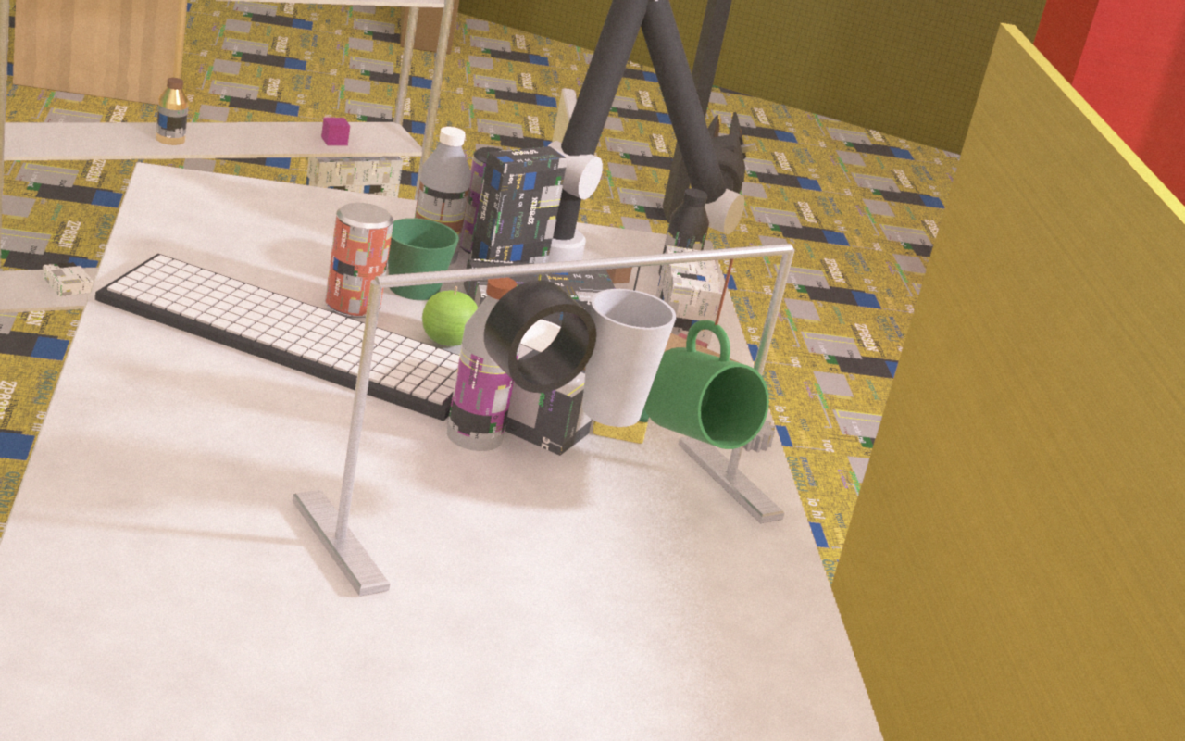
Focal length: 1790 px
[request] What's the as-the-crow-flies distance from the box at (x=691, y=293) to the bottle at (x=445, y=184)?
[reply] around 1.1 feet
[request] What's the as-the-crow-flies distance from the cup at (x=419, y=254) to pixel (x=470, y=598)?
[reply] around 2.0 feet
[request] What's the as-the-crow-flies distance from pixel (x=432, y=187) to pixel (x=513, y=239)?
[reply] around 0.4 feet
